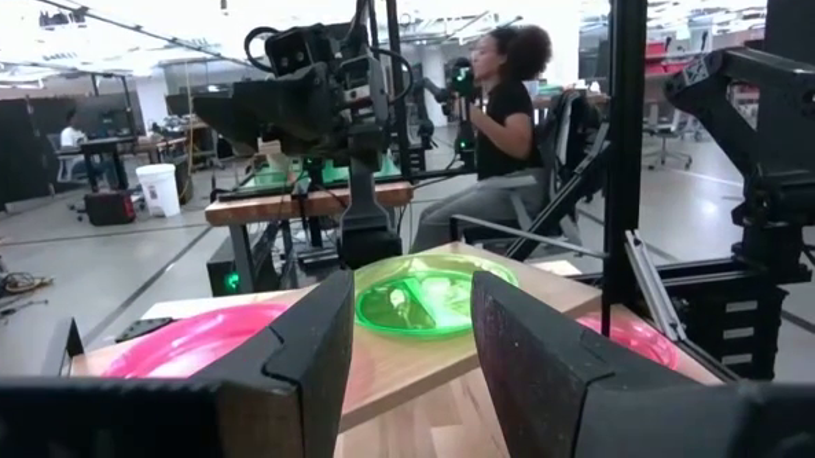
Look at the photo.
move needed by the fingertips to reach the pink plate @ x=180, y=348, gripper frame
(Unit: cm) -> 15.6 cm to the left, 14.8 cm down and 17.4 cm forward
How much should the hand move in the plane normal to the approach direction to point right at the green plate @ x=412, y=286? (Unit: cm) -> 2.1 cm to the right and 14.7 cm down
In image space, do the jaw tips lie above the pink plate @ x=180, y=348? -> yes
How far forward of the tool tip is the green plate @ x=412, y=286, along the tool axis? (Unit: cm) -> 26.6 cm
